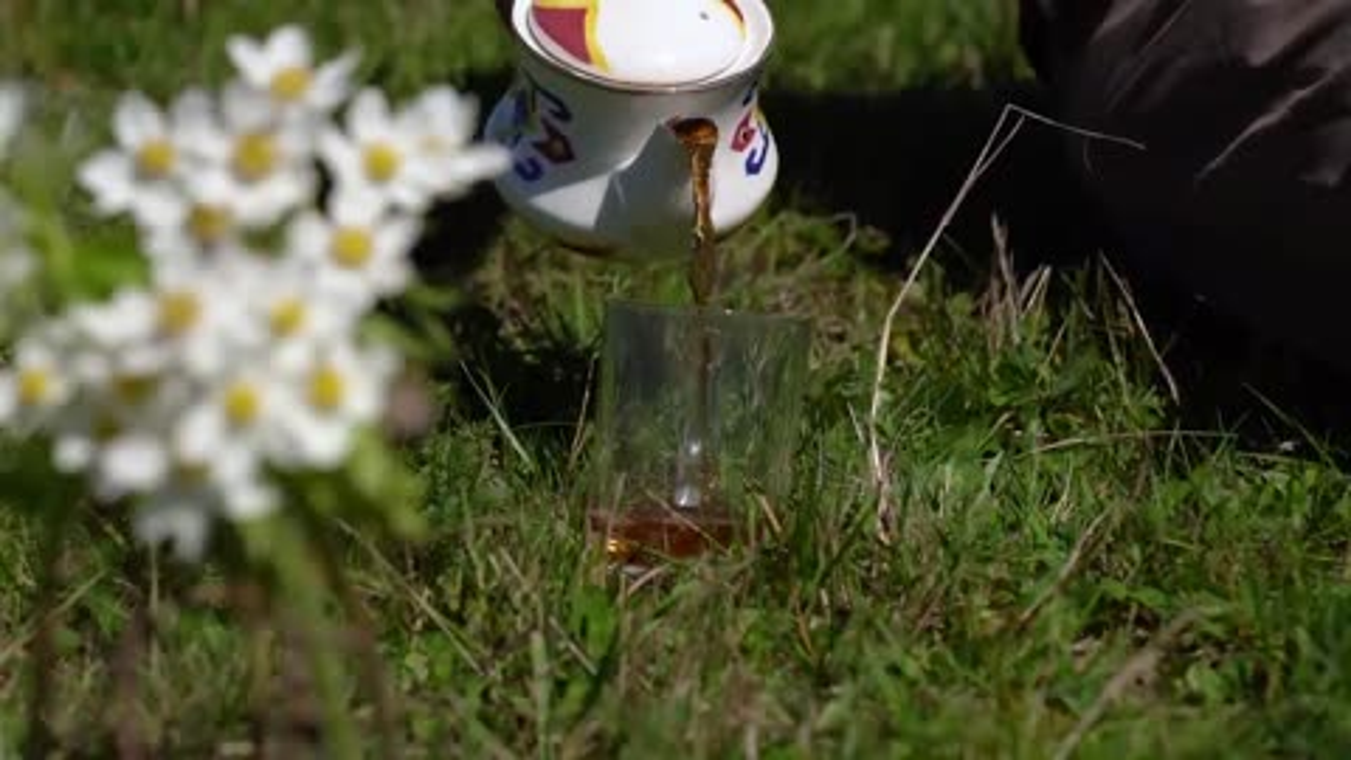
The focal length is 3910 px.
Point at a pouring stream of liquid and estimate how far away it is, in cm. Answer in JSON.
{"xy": [702, 291], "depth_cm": 142.8}
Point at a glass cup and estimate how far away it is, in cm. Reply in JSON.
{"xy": [693, 426], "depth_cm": 143.3}
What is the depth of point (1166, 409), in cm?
153.8
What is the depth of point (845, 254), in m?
1.73
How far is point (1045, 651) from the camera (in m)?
1.33
